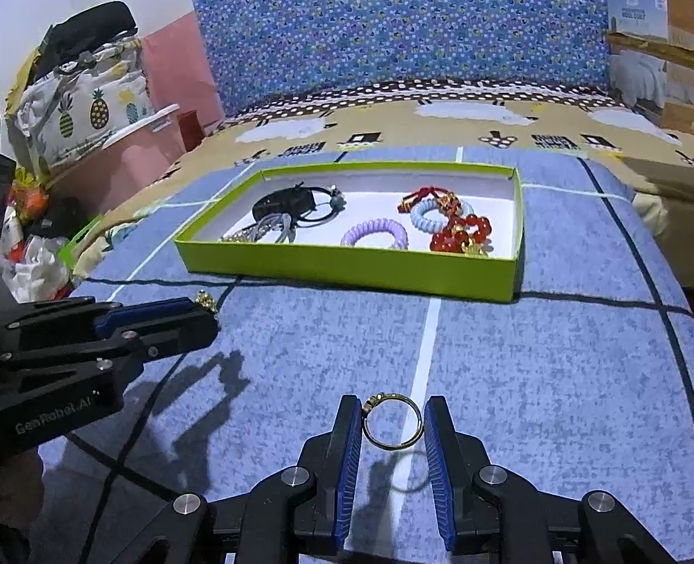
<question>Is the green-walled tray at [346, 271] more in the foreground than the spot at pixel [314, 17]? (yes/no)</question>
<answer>yes</answer>
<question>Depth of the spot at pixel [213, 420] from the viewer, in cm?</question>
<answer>I'd say 17.8 cm.</answer>
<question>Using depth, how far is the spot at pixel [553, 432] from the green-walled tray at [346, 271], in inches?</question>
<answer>Close to 6.2 in.</answer>
